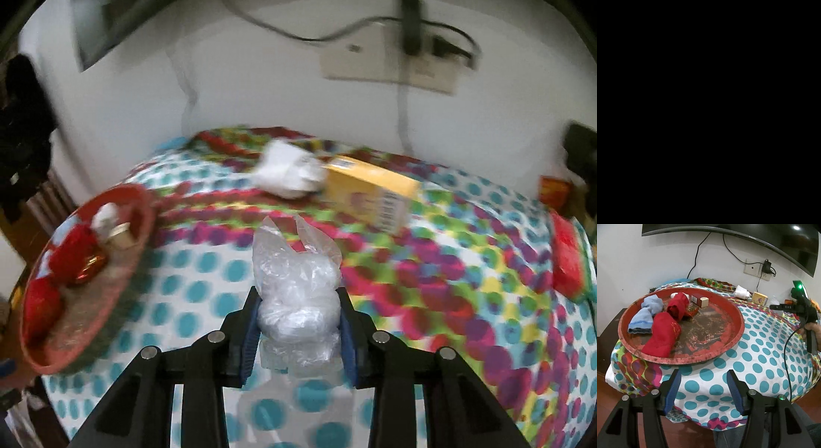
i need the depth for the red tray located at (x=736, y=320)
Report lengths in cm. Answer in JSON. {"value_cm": 27.8}
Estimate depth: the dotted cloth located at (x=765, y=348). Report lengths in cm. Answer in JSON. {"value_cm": 24.4}
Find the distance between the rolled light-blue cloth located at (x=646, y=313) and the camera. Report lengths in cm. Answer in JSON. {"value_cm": 21.3}
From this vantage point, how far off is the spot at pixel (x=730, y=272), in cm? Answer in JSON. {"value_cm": 47.6}
